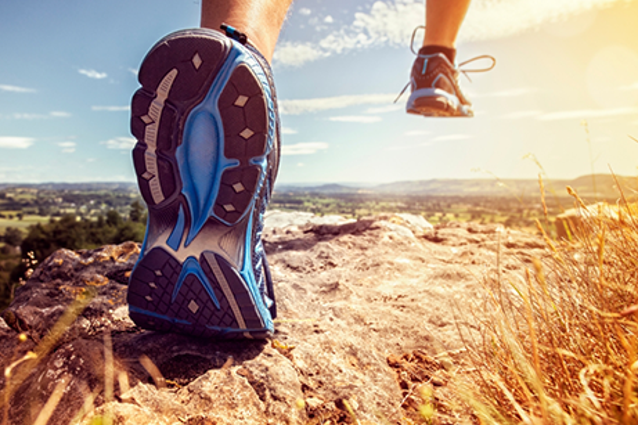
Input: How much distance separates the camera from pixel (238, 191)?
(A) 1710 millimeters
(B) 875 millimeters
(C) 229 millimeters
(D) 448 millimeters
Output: D
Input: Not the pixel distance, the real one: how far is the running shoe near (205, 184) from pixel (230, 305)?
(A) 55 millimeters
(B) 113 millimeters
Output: B
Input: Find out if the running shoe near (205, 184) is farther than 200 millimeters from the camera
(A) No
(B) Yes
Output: B
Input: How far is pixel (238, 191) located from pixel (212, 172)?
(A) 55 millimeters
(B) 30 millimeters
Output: B
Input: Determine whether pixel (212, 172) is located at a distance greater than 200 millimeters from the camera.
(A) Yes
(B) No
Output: A
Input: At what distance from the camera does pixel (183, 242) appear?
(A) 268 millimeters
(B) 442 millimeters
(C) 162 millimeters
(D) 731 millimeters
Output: B
